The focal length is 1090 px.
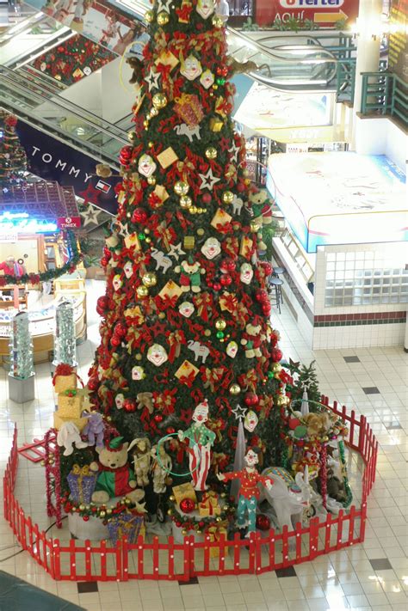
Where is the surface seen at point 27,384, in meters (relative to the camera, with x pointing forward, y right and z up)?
(15.07, -2.44, -1.09)

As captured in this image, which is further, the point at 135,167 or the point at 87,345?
the point at 87,345

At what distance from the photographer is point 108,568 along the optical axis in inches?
444

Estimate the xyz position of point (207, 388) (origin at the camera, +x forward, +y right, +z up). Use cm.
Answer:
(1154, 3, -88)

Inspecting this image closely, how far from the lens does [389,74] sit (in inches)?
730

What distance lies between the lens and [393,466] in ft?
44.1

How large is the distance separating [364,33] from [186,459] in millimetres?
9960

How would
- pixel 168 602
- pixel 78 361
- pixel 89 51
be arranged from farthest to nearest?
1. pixel 89 51
2. pixel 78 361
3. pixel 168 602

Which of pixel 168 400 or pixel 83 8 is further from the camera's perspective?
pixel 83 8

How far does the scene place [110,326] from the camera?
11.9 metres

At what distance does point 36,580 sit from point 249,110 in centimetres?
1251

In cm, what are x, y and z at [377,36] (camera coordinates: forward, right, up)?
(1878, 299, 464)

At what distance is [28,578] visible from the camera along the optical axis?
1114 centimetres

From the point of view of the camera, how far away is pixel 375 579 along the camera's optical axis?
37.0 ft

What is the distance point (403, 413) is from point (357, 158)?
18.3 feet

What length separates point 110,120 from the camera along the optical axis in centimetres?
2164

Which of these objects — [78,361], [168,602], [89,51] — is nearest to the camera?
[168,602]

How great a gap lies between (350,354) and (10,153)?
6.08 metres

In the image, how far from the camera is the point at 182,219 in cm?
1099

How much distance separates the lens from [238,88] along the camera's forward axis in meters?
19.9

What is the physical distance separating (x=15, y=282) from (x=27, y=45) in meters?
6.53

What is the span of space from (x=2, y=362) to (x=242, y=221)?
6287mm
